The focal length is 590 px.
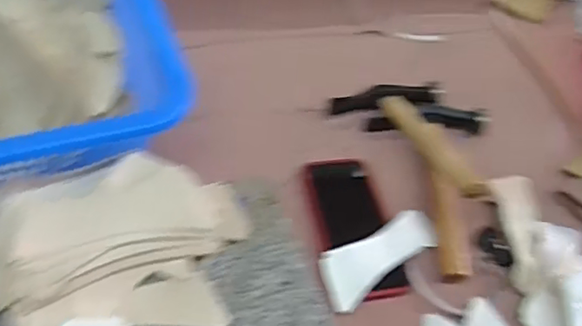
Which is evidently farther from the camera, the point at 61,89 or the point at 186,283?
the point at 61,89

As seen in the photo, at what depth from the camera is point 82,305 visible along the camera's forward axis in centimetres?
48.7

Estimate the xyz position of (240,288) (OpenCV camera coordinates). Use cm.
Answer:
(-4.6, 11.3, 52.9)

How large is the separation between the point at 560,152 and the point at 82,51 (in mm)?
578

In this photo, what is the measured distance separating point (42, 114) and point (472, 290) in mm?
451

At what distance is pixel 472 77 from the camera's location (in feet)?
2.653

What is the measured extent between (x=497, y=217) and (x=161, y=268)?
0.355 meters

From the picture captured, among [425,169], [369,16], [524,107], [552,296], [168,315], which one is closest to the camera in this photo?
[168,315]

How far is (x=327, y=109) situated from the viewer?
704 millimetres

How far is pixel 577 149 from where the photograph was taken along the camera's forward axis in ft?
2.453

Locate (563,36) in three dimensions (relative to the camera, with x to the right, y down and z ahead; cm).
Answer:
(39.9, -18.5, 86.1)

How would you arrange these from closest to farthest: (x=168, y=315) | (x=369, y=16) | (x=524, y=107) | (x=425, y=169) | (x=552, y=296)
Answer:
(x=168, y=315) → (x=552, y=296) → (x=425, y=169) → (x=524, y=107) → (x=369, y=16)

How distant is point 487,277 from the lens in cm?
58.3

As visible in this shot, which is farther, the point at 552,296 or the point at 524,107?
the point at 524,107

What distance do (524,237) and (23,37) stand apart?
536mm

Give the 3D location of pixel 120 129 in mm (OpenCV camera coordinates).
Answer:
(-150, -29, 518)

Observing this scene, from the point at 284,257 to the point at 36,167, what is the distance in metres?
0.238

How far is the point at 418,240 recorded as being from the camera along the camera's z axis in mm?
597

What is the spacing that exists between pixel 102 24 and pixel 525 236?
50.8cm

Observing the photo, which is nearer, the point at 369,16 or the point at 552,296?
the point at 552,296

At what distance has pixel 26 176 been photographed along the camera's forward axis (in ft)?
1.733

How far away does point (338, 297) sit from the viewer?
1.785ft

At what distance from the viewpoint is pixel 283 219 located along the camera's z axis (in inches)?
23.83
